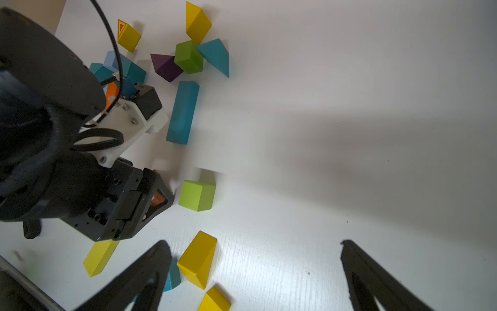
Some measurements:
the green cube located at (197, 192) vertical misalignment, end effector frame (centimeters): down: 4.5
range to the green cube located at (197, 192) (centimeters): 20.9
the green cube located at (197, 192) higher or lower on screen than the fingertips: higher
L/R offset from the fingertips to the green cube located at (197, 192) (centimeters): left: 6.5
